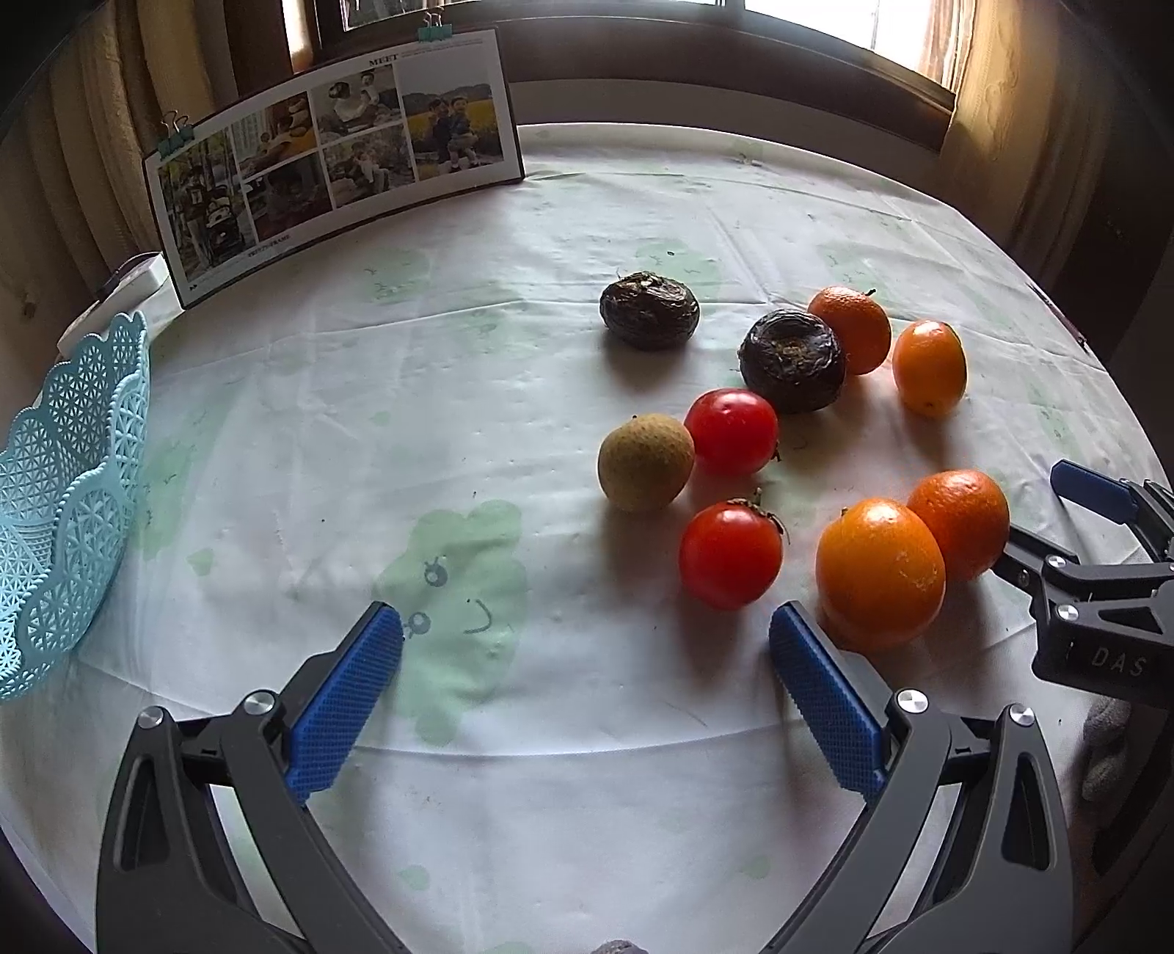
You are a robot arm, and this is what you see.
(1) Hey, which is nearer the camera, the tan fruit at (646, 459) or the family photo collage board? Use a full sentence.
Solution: The nearer to the camera, of the tan fruit at (646, 459) and the family photo collage board, is the tan fruit.
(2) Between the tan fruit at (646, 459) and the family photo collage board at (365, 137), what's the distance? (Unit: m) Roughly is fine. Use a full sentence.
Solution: Going straight from the tan fruit at (646, 459) to the family photo collage board at (365, 137) covers 0.32 meters.
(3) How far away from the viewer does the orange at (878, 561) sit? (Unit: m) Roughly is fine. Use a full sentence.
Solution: The camera depth at the orange at (878, 561) is 0.09 meters.
